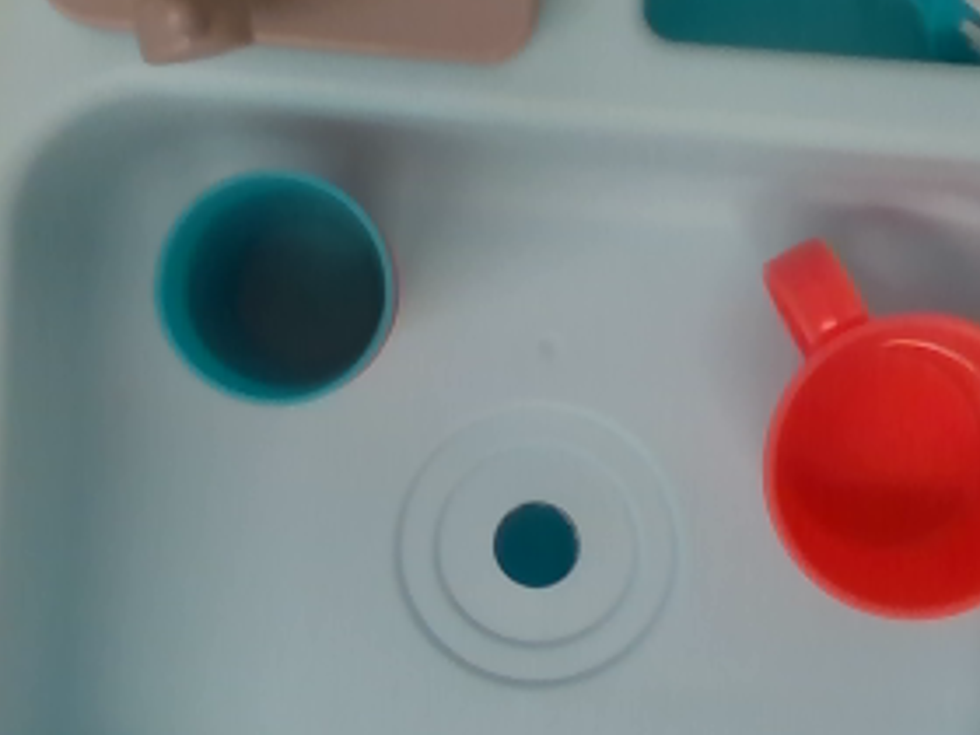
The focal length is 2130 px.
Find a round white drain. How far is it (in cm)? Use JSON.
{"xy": [537, 519], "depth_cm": 45.1}
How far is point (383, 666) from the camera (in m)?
0.45
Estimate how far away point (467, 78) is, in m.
0.38
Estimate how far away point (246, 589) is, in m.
0.45
